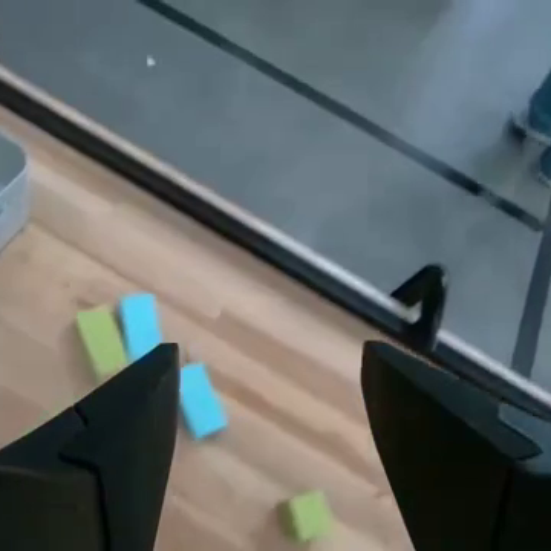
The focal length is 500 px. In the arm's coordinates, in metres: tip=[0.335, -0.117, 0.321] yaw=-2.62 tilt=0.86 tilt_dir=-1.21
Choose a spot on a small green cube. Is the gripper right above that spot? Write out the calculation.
Small green cube: at (306, 507)
Spot straight below the gripper: (170, 488)
Offset right in the picture ≈ 0.107 m
Offset up in the picture ≈ -0.014 m
Picture right, in the arm's axes = (cos(yaw), sin(yaw)) = (cos(-2.62), sin(-2.62)) = (-0.867, -0.498)
Picture up, in the arm's axes = (-sin(yaw), cos(yaw)) = (0.498, -0.867)
Move = offset right · picture right + offset up · picture up = 0.107 · (-0.867, -0.498) + (-0.014) · (0.498, -0.867) = (-0.100, -0.041) m
Target = tip + move = (0.335, -0.117) + (-0.100, -0.041) = (0.235, -0.158) m
Distance to move = √((-0.100)² + (-0.041)²) = 0.108 m
Lined up (within 0.02 m)? 0.108 ≥ 0.02, so no
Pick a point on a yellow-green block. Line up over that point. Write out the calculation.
Yellow-green block: at (95, 320)
Spot straight below the gripper: (170, 488)
Offset right in the picture ≈ -0.074 m
Offset up in the picture ≈ 0.134 m
Picture right, in the arm's axes = (cos(yaw), sin(yaw)) = (cos(-2.62), sin(-2.62)) = (-0.867, -0.498)
Picture up, in the arm's axes = (-sin(yaw), cos(yaw)) = (0.498, -0.867)
Move = offset right · picture right + offset up · picture up = -0.074 · (-0.867, -0.498) + 0.134 · (0.498, -0.867) = (0.131, -0.079) m
Target = tip + move = (0.335, -0.117) + (0.131, -0.079) = (0.466, -0.196) m
Distance to move = √(0.131² + (-0.079)²) = 0.153 m
Lined up to begin with (within 0.02 m)? 0.153 ≥ 0.02, so no
